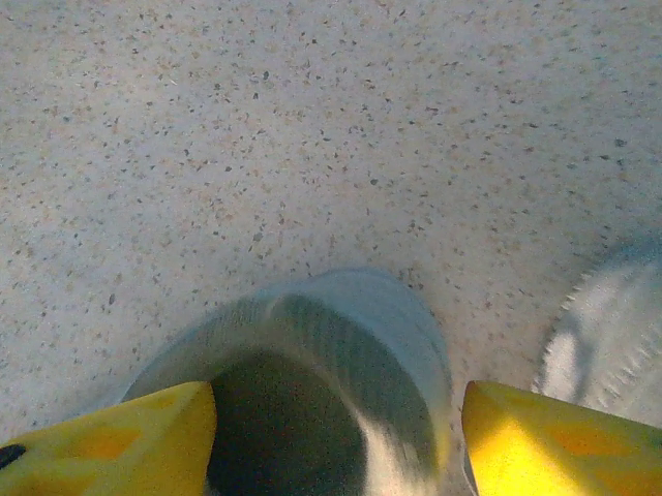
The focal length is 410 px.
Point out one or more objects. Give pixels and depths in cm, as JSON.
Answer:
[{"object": "shoe", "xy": [310, 340], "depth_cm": 8.8}]

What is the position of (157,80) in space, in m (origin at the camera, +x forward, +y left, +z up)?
(0.217, 0.095, 0.093)

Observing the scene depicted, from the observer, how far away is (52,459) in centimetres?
6.1

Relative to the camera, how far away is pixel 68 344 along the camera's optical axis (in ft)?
0.697

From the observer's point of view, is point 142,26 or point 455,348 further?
point 142,26

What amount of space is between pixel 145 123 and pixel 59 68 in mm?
66

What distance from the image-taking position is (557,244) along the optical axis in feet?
0.588

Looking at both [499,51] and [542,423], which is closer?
[542,423]

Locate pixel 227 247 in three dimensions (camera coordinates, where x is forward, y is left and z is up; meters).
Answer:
(0.203, 0.053, 0.002)

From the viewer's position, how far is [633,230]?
0.175 m

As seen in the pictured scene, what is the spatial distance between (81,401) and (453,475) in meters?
0.188

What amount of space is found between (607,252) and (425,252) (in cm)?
7.8

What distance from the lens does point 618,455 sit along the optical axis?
0.203 feet

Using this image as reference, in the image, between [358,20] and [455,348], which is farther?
[358,20]

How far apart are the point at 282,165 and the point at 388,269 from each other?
73 millimetres

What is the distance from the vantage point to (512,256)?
18.2 cm

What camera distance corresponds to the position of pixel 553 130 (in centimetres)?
18.3

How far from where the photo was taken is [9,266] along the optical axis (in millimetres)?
222
